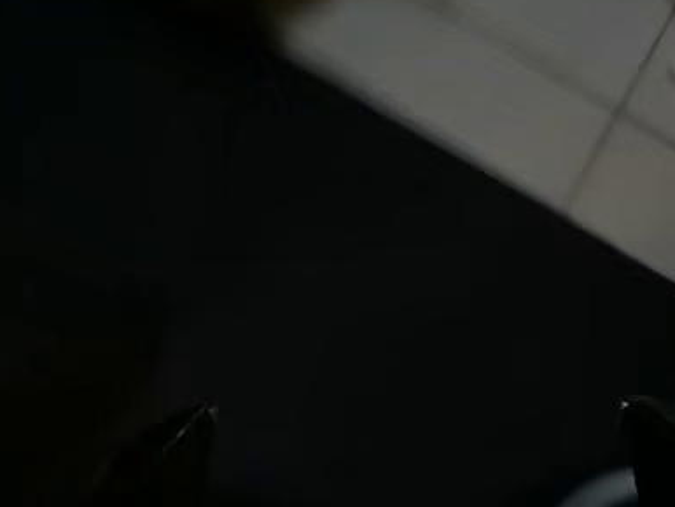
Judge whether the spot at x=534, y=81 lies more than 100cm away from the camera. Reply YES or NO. NO
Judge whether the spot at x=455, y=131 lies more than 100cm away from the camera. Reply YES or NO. NO
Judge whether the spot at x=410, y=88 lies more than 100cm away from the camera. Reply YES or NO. NO
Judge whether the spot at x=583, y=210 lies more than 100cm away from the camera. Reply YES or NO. NO
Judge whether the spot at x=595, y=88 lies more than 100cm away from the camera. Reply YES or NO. NO
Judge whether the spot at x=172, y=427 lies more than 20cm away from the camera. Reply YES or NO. NO
